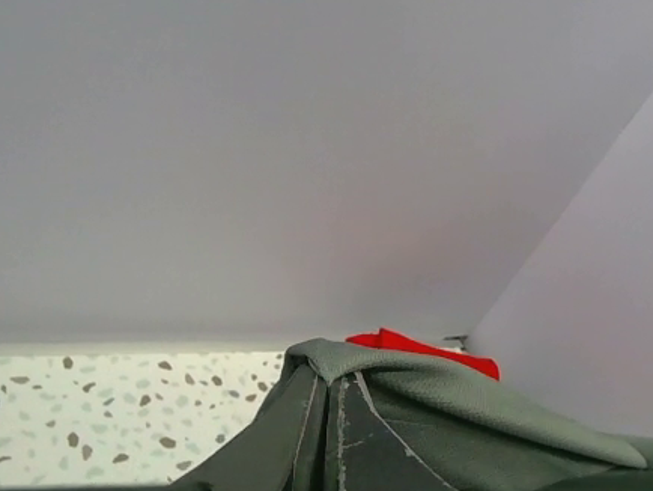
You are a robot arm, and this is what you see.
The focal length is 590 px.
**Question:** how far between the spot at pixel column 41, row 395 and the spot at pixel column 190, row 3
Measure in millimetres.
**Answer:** About 505 millimetres.

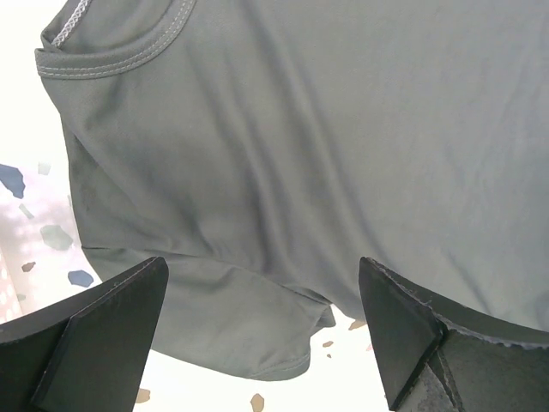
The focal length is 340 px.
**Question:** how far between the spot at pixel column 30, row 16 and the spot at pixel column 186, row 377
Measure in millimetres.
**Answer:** About 257 millimetres.

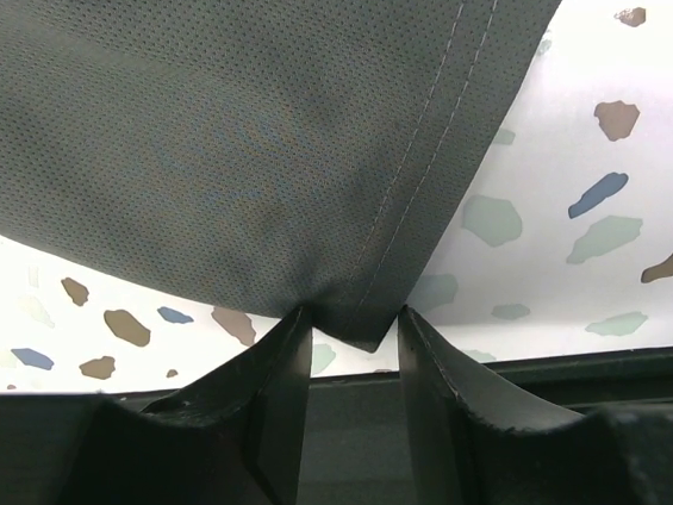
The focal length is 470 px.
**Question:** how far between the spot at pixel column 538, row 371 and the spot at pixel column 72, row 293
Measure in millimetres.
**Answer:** About 161 millimetres.

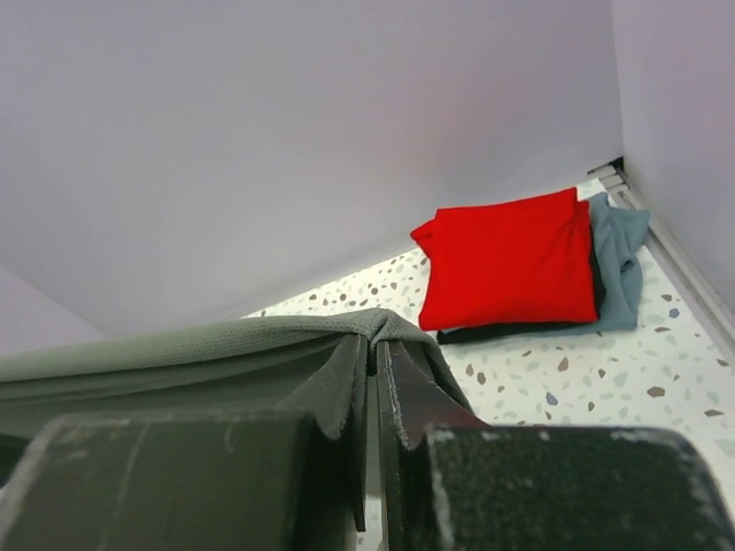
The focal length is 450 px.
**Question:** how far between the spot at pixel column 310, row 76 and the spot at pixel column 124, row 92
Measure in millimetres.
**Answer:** About 280 millimetres.

